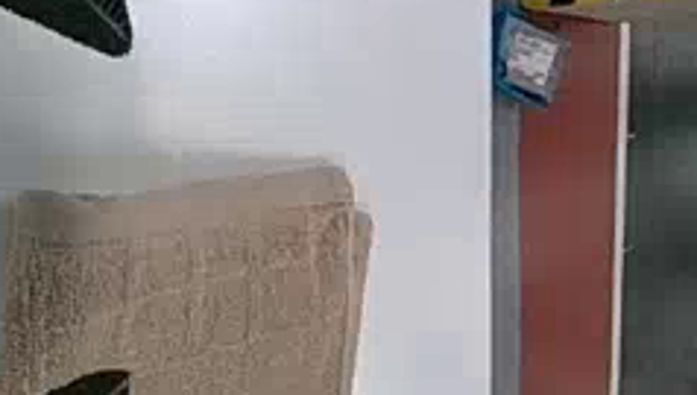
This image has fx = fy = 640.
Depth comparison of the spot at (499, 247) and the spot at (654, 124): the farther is the spot at (654, 124).
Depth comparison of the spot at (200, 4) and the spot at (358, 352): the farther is the spot at (358, 352).
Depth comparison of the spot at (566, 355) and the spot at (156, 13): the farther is the spot at (566, 355).
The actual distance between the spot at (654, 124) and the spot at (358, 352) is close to 3.108 m.
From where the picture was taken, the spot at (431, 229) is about 0.367 m away.
